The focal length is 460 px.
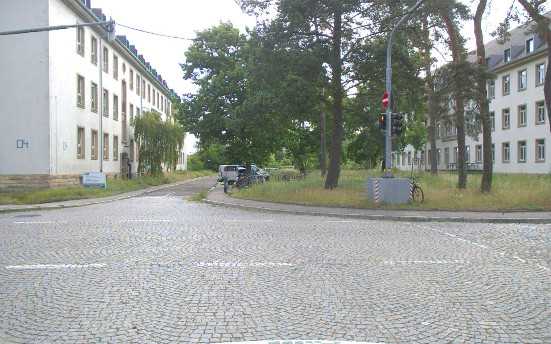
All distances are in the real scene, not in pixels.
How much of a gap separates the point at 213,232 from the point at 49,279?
467 cm

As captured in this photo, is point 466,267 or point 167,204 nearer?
point 466,267

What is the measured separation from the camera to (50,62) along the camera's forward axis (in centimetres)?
2760

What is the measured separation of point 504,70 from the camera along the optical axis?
5058cm

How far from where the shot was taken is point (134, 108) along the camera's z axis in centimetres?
4879

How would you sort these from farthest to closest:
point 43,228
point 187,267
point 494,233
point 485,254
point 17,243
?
1. point 43,228
2. point 494,233
3. point 17,243
4. point 485,254
5. point 187,267

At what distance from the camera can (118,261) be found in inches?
305

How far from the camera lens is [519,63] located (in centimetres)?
4776

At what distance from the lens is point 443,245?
30.2ft

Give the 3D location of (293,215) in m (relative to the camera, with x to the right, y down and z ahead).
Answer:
(0.48, 1.52, 16.04)

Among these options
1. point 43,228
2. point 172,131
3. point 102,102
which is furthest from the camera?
point 172,131

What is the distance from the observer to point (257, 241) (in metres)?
9.77

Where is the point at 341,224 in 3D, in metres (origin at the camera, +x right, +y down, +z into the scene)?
(1.70, 1.44, 12.69)

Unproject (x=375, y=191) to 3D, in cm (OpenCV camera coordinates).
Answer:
(360, 79, 1742)

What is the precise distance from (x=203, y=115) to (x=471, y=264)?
31.3m

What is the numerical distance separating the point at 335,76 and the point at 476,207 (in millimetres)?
9112

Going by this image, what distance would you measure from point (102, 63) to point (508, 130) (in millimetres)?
41288

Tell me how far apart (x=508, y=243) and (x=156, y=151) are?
135 ft

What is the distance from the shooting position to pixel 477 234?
10.8 m

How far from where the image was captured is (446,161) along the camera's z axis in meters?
66.0

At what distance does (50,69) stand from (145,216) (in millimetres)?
17113

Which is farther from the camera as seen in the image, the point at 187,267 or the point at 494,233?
the point at 494,233

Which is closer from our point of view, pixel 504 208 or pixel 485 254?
pixel 485 254
